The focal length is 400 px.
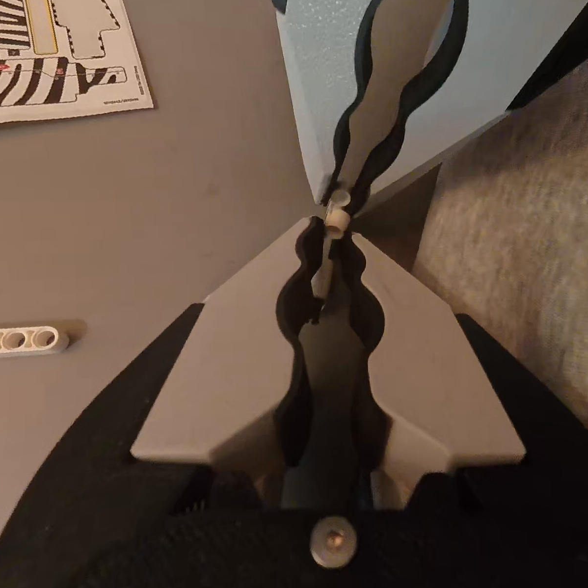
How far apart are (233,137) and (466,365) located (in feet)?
0.444

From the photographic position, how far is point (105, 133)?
0.538ft

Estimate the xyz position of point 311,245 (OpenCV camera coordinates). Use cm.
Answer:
(0.6, -1.6, 12.4)

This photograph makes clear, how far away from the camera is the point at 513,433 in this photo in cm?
6.5

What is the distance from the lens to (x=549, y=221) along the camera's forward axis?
0.094 m

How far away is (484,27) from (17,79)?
173 millimetres

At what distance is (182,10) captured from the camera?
0.612 feet

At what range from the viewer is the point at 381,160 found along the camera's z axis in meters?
0.118

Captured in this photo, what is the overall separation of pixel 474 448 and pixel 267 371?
40 millimetres

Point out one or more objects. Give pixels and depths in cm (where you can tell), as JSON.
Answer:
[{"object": "slim axle", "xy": [321, 283]}, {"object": "small white bush", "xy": [337, 220], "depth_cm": 13.5}, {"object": "grey table", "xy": [83, 235], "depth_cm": 15.1}]

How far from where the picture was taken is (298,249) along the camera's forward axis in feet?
0.382

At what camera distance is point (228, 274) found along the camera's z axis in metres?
0.150

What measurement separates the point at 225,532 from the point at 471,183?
0.119 m

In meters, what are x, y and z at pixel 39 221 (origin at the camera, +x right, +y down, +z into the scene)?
(-0.089, -0.026, 0.152)

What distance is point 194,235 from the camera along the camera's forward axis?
0.154m
